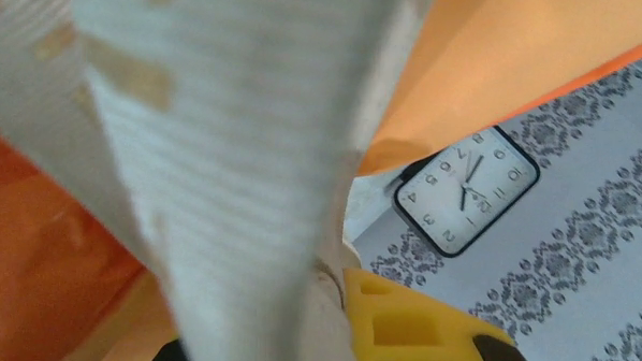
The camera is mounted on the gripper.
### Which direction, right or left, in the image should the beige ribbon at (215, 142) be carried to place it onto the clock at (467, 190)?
right

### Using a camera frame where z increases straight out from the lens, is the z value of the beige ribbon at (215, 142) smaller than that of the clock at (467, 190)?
yes

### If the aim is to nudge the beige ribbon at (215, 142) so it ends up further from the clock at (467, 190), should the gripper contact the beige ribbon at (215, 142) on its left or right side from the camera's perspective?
right

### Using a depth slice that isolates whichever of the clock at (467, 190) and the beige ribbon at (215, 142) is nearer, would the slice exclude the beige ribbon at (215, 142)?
no

